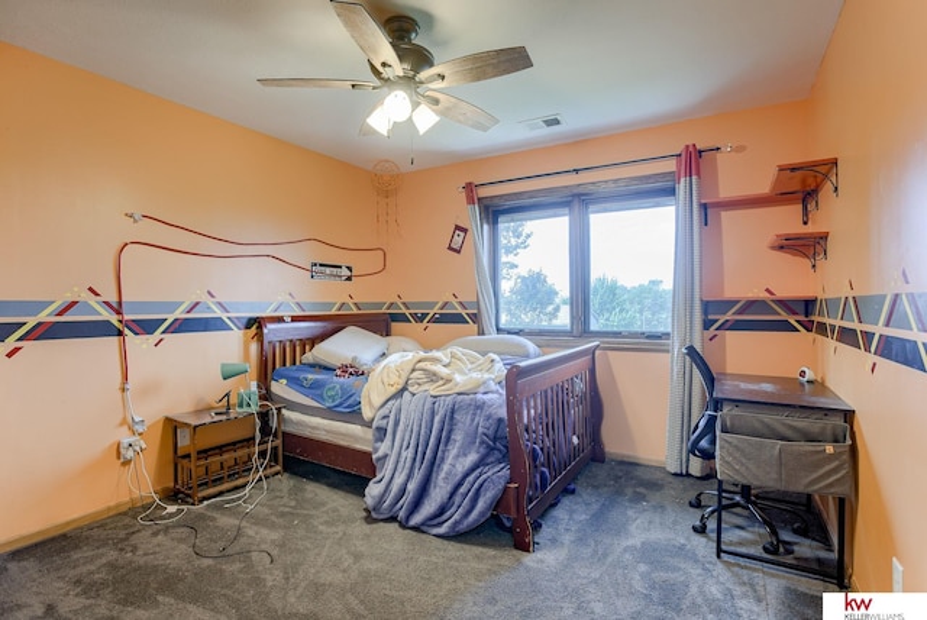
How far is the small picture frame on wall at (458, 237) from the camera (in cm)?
432.4
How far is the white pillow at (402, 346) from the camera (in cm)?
416.0
